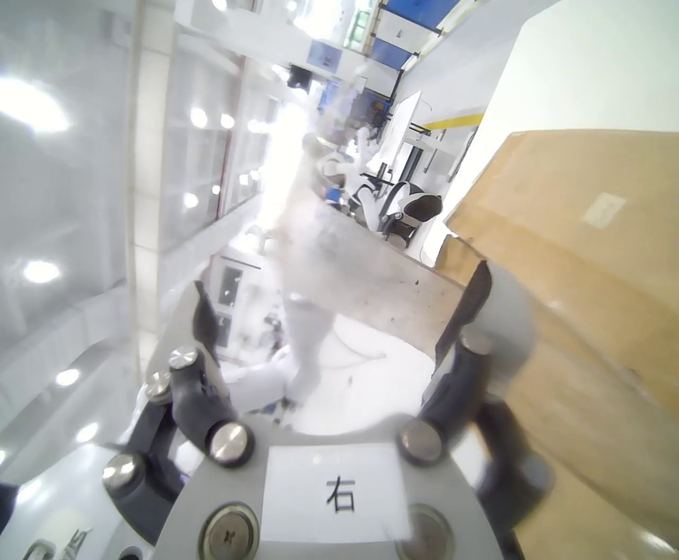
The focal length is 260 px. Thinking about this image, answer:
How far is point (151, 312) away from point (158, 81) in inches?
169.18

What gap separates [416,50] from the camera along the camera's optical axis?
179.74 inches

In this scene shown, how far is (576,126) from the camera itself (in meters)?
0.348

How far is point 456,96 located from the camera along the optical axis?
2.689 meters

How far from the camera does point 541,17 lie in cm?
46.1

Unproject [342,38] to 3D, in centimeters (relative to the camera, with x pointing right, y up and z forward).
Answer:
(20.0, 478.8, 499.0)

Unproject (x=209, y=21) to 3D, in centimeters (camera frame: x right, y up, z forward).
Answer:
(-213.1, 435.9, 410.6)

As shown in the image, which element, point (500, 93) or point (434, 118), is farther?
point (434, 118)

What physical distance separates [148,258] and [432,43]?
254.41 inches

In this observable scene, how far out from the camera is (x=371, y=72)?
214.21 inches

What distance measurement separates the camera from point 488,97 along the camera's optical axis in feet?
6.852

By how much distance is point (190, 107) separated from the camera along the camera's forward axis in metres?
4.869

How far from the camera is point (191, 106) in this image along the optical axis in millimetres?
4890

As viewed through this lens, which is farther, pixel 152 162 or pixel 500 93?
pixel 152 162

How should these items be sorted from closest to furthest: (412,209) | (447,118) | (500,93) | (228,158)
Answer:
(412,209) → (500,93) → (447,118) → (228,158)

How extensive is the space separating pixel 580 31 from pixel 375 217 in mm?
2222

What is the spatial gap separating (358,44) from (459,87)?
3623 mm

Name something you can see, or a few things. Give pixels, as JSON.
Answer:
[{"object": "box", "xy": [584, 238]}]
